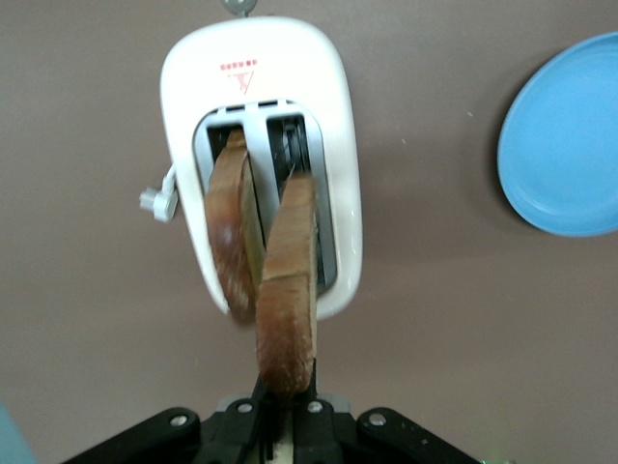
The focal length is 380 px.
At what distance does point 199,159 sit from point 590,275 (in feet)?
1.547

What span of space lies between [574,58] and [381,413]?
1.318 ft

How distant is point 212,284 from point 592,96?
0.409 meters

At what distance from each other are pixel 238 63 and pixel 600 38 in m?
0.333

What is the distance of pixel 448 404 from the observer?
0.536 m

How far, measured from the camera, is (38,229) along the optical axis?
461mm

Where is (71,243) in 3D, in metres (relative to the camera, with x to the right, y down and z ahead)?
(-0.302, 0.009, 0.466)

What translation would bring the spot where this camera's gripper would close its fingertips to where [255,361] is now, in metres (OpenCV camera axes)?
(-0.069, 0.112, 0.359)

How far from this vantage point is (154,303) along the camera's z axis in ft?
1.620

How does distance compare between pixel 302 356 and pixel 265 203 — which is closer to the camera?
pixel 302 356

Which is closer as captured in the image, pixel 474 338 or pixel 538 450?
pixel 474 338

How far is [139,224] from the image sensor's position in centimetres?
45.3

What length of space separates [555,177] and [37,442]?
838mm

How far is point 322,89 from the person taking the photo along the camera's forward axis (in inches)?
9.43

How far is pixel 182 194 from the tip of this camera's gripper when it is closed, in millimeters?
164

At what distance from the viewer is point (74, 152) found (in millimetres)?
423

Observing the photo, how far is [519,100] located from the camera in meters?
0.360

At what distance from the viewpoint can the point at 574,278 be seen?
0.455 m

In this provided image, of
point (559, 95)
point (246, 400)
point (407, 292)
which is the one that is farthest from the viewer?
point (407, 292)

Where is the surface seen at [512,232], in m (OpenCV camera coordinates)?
(0.235, -0.004, 0.437)

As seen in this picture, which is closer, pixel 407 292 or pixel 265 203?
pixel 265 203

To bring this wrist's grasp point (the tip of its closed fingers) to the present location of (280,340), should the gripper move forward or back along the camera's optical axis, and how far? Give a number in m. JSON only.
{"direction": "back", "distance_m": 0.036}

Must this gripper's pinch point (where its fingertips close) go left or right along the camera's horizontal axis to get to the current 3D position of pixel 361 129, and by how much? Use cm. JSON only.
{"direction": "right", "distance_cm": 6.3}

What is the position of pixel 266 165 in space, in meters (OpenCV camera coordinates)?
(-0.032, -0.049, 0.263)

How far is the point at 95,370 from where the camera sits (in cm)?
54.2

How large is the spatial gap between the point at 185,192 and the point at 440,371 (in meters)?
0.425

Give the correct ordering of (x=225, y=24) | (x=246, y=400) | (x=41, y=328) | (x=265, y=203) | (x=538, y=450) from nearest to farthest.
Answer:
1. (x=246, y=400)
2. (x=225, y=24)
3. (x=265, y=203)
4. (x=41, y=328)
5. (x=538, y=450)
